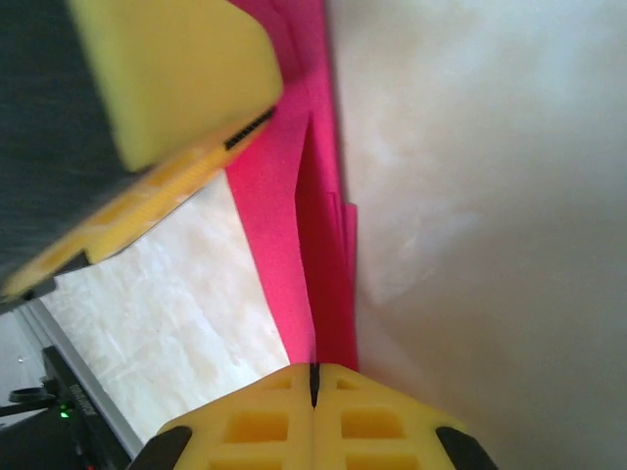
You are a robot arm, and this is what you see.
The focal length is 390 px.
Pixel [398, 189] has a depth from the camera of 8.1 cm.
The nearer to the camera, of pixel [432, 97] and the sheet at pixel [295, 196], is pixel [432, 97].
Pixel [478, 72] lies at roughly 6.5 cm from the camera.
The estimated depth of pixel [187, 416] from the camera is 6.8 cm.
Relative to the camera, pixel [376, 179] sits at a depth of 8.4 cm.
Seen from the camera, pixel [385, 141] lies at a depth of 8.1 cm.
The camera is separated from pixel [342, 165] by 8.9 cm.
